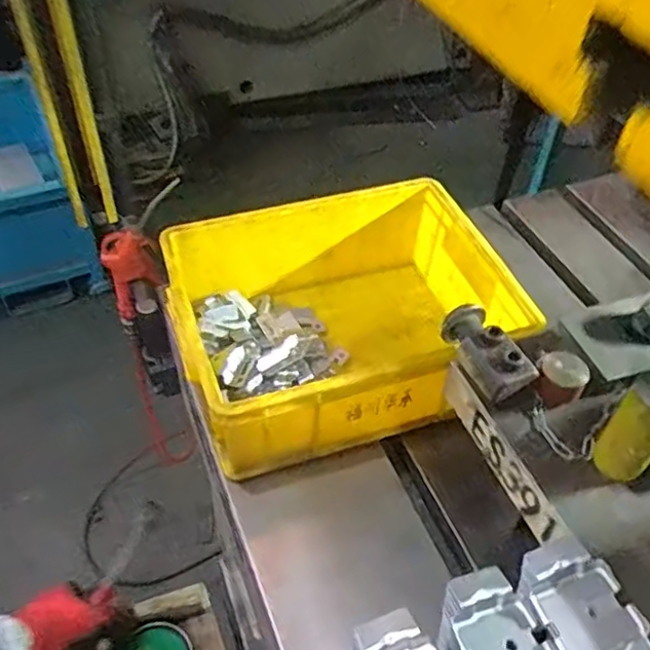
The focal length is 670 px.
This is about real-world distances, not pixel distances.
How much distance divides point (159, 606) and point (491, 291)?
1.610 ft

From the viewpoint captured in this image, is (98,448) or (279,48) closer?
(98,448)

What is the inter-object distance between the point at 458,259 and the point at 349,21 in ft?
7.134

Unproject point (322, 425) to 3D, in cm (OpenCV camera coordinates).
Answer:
(-0.2, 10.0, 66.7)

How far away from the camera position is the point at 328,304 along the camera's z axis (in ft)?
2.711

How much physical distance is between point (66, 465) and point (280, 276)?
53.41 inches

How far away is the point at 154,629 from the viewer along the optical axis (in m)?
0.656

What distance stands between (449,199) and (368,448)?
0.303 m

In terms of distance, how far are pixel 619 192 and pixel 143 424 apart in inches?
54.72

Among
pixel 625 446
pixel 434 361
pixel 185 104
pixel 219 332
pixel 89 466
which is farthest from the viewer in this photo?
pixel 185 104

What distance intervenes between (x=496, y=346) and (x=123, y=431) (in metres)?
1.540

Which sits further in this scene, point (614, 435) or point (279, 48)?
point (279, 48)

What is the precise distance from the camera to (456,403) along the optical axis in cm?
62.7

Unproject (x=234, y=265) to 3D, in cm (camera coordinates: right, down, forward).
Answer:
(-10.7, -7.1, 79.0)

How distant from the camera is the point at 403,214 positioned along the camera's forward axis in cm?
82.4

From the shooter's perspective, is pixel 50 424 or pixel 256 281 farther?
pixel 50 424

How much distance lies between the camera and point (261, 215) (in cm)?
76.0

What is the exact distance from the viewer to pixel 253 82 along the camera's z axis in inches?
106.22

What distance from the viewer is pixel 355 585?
2.014 feet

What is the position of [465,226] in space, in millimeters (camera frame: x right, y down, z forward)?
(158, -111, 755)

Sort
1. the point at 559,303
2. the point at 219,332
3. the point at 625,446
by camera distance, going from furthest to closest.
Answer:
the point at 559,303 → the point at 219,332 → the point at 625,446

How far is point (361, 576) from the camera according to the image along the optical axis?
62.1 cm

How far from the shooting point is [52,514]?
1858mm
